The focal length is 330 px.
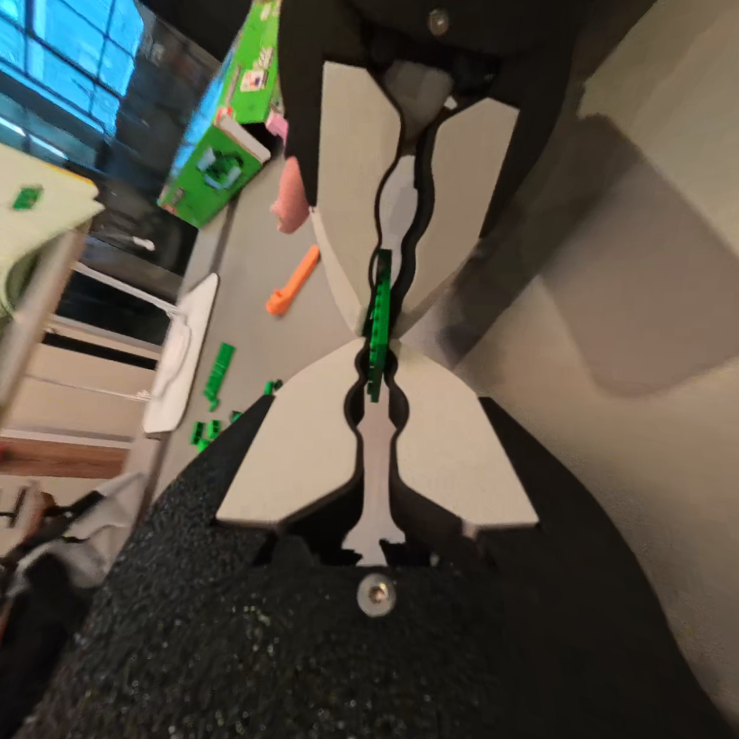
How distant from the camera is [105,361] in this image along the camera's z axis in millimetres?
3183

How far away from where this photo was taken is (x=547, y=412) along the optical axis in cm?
12.5

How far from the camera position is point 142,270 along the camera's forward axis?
131.06 inches

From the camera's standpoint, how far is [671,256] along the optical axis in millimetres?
111

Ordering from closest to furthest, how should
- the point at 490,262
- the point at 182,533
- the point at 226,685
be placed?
the point at 226,685 → the point at 182,533 → the point at 490,262

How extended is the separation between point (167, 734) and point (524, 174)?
0.156m

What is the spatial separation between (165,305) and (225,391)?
0.250m

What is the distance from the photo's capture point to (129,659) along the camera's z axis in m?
0.044

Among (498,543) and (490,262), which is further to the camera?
(490,262)

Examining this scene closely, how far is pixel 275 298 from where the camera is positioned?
0.296m

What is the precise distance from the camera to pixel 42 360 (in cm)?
287.9

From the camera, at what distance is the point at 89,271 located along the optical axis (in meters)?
0.429

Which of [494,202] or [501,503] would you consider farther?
[494,202]

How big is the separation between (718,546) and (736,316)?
0.066 m

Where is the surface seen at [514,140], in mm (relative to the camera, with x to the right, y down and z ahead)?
(50, -79, 110)

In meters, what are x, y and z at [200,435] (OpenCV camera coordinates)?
(-0.179, 0.069, 0.351)

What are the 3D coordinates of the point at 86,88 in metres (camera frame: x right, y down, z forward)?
(-3.221, -3.205, 3.741)

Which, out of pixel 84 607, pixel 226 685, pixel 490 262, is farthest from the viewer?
pixel 84 607

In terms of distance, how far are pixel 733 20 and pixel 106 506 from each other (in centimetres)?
62.6

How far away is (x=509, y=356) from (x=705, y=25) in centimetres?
14.6

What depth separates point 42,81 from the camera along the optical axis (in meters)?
3.630

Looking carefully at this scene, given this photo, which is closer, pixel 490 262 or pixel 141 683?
pixel 141 683

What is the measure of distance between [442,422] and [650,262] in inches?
3.93
